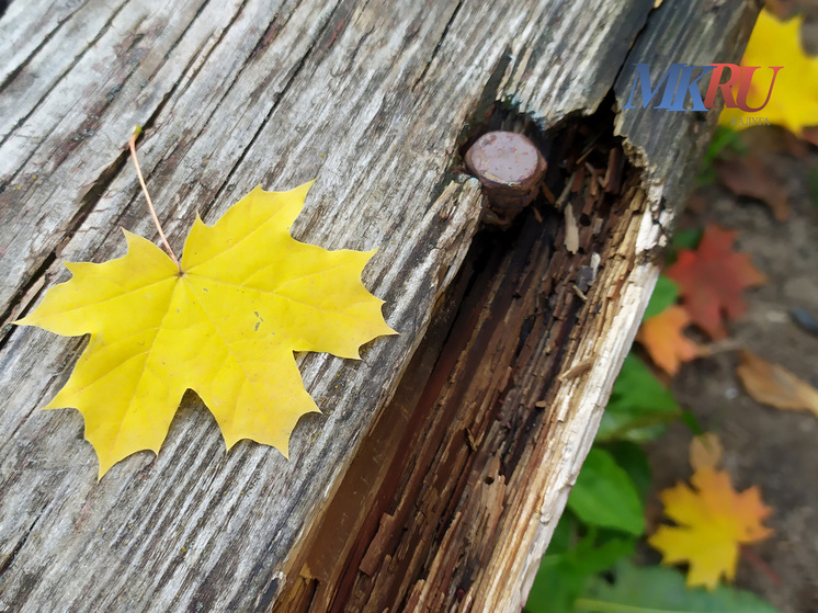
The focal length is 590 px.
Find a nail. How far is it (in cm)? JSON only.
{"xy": [507, 171], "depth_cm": 17.5}
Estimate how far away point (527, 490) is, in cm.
17.8
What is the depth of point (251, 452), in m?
0.16
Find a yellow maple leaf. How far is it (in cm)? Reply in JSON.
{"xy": [207, 328], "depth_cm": 15.8}
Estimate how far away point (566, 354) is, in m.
0.19
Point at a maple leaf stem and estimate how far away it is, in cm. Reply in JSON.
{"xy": [148, 196], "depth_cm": 17.1}
